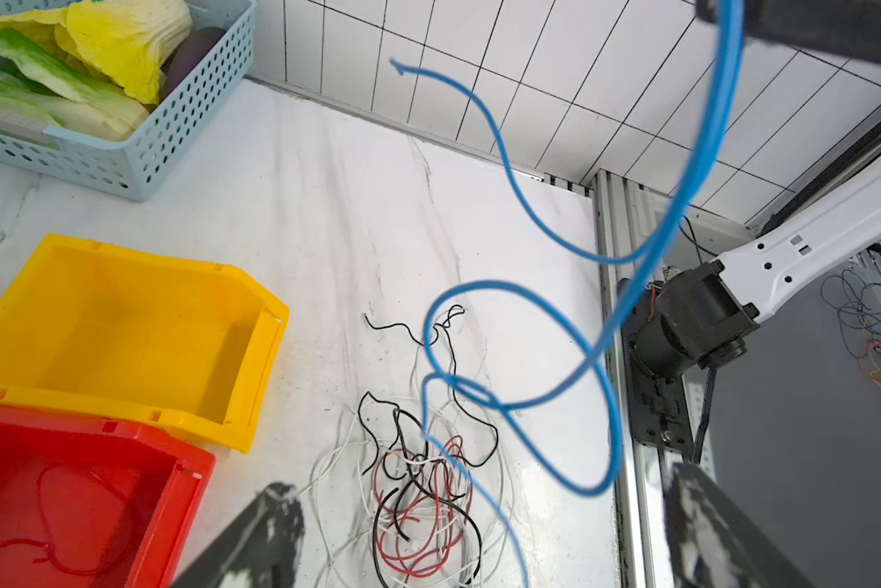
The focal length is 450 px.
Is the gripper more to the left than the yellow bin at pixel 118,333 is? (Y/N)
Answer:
N
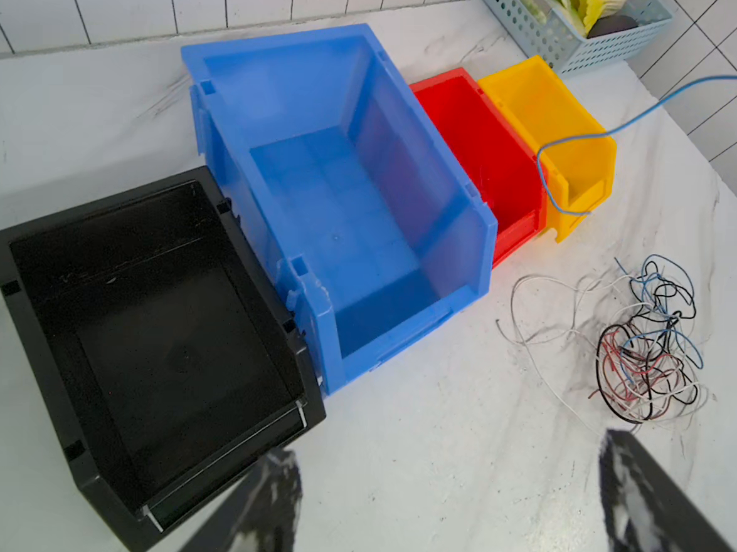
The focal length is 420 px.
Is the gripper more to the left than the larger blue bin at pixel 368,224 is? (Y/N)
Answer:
N
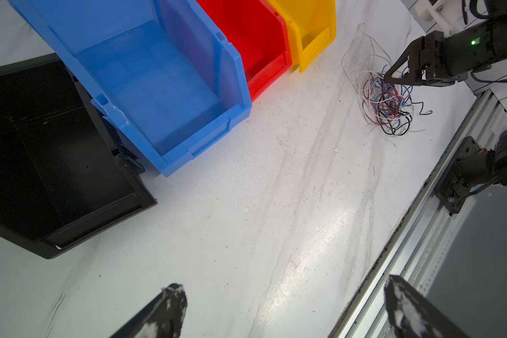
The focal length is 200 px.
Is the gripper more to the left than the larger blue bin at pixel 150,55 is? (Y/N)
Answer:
N
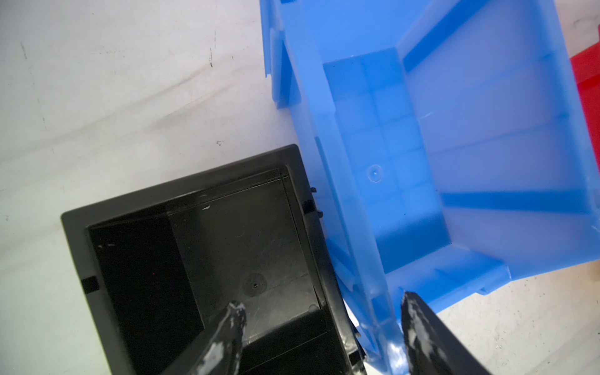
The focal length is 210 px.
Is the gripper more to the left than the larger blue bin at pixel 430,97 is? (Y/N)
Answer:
Y
